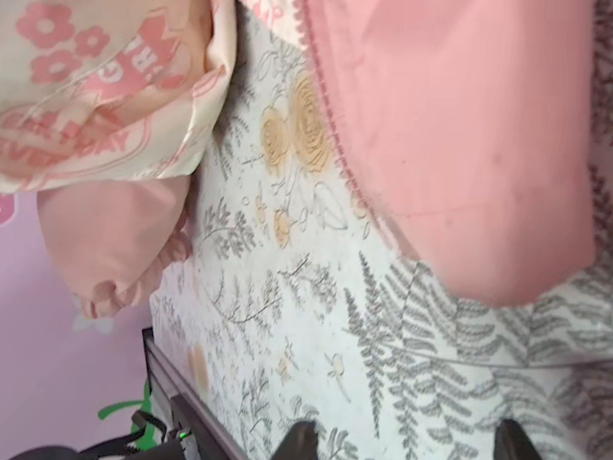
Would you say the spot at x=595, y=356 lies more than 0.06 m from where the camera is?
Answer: yep
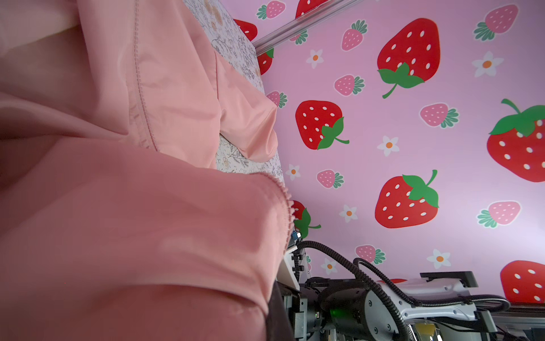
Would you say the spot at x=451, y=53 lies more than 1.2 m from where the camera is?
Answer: nope
